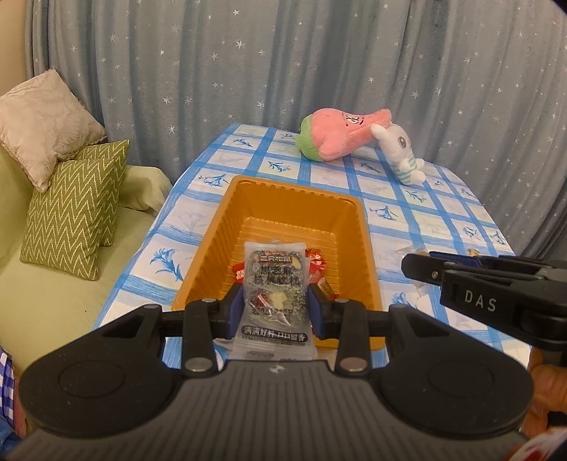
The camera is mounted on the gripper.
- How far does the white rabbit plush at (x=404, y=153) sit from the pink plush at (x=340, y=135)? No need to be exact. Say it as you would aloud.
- Seventeen centimetres
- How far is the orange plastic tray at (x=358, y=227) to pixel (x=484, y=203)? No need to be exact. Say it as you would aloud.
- One hundred nine centimetres
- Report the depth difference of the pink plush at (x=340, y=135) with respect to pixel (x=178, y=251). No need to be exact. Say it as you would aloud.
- Twenty-one centimetres
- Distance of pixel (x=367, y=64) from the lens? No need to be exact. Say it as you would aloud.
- Sixty-six centimetres
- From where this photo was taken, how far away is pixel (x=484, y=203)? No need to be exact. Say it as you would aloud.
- Ninety-nine centimetres
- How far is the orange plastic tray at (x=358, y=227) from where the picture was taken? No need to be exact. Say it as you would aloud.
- Thirty-eight centimetres
